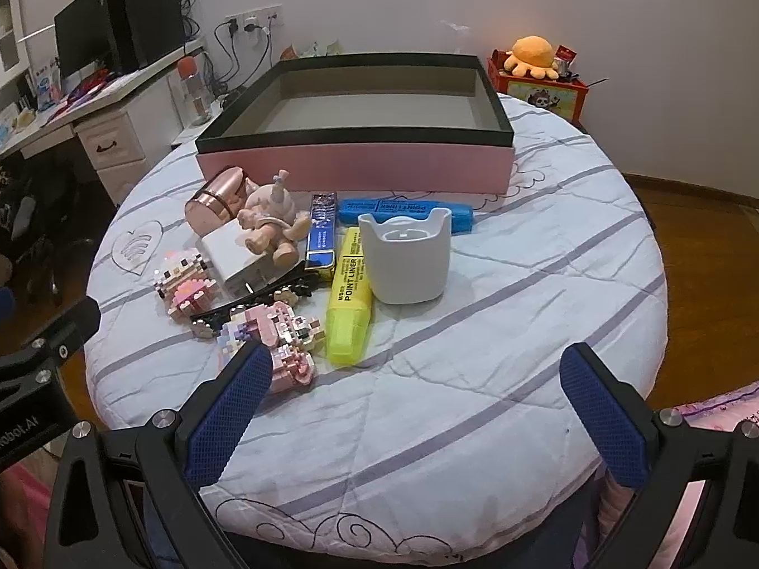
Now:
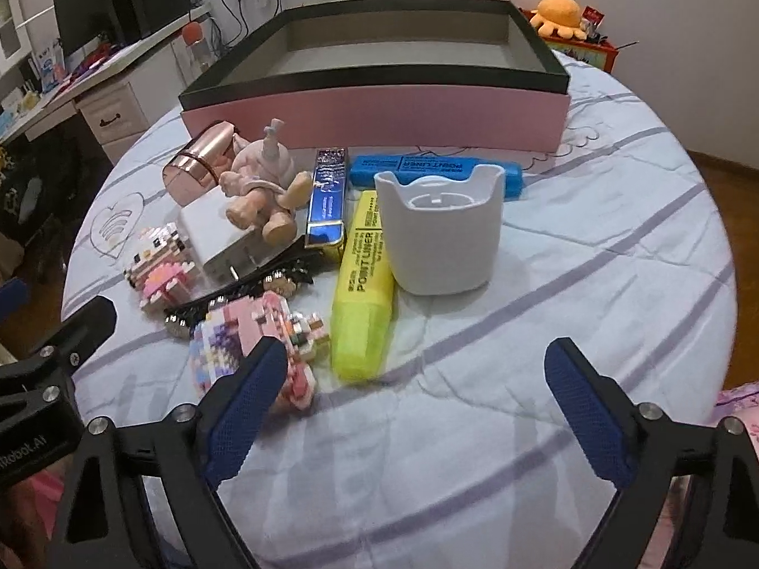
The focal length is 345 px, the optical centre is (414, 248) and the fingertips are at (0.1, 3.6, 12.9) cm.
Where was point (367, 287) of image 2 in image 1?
[352, 297]
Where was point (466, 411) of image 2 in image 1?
[425, 386]
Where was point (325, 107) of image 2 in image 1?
[317, 159]
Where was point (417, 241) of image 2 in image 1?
[388, 265]
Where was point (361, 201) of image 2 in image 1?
[348, 235]
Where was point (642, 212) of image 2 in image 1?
[575, 239]
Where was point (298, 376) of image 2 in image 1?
[302, 360]
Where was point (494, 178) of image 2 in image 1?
[442, 218]
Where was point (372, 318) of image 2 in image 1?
[356, 320]
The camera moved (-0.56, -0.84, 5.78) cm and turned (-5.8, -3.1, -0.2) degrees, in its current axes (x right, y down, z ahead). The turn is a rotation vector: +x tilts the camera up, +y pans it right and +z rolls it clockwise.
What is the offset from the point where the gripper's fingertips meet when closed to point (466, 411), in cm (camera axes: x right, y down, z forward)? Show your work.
Match in image 1: (425, 386)
Lens distortion: large, but it has little effect on this depth
Corrected for the turn = (425, 386) rotated by (5.8, 3.1, 0.2) degrees = (443, 347)
Disparity in y = 347 - 411 = -64 px
Pixels from centre = 347 - 248 = 99 px
Depth = (focal length × move down - pixels from centre × move ahead) / disparity = (345 × (-0.84) - 99 × 5.78) / (-64) = (-289.8 - 572.22) / (-64) = -862.02 / (-64) = 13.5 cm
Right of the camera ≈ 2.3 cm
Down from the camera ≈ 7.0 cm
From the fingertips = (right, down, depth) - fingertips = (2.3, 7.0, 13.5) - (0.1, 3.6, 12.9) = (2.2, 3.4, 0.6) cm
Is that point where the fingertips would close? no
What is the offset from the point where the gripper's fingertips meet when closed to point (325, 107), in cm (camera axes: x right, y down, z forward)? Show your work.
Match in image 1: (317, 159)
Lens distortion: too large to triangulate
Depth by eye ≈ 21.1 cm
Right of the camera ≈ -5.9 cm
Down from the camera ≈ -9.4 cm
From the fingertips = (right, down, depth) - fingertips = (-5.9, -9.4, 21.1) - (0.1, 3.6, 12.9) = (-6.0, -13.0, 8.2) cm
Is that point where the fingertips would close? no
